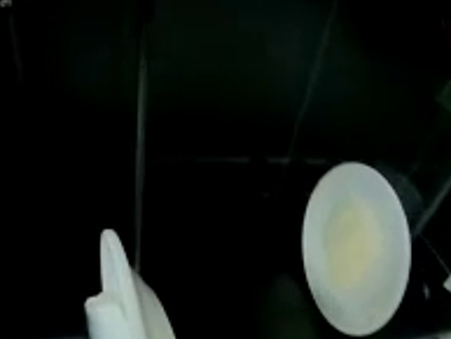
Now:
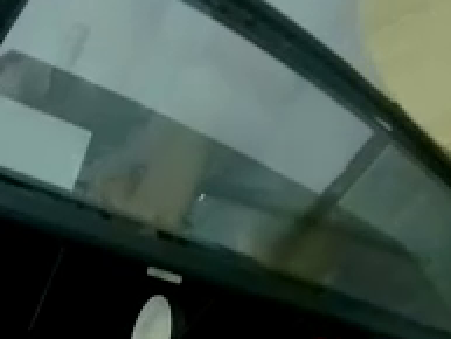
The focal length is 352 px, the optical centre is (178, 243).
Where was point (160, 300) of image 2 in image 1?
[348, 176]
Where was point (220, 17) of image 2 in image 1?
out of view
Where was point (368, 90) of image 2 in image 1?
out of view
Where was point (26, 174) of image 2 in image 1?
out of view
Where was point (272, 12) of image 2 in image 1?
out of view
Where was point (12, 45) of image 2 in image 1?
out of view
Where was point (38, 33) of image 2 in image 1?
out of view
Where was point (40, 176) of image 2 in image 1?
out of view
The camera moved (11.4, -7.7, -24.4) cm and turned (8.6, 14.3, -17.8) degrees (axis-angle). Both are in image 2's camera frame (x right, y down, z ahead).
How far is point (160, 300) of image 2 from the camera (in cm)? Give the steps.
Same point in image 1: (348, 176)
Lens distortion: too large to triangulate
Depth by eye ≈ 57.5 cm
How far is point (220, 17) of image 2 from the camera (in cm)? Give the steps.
Same point in image 1: out of view, so can't triangulate
Depth by eye ≈ 40.3 cm
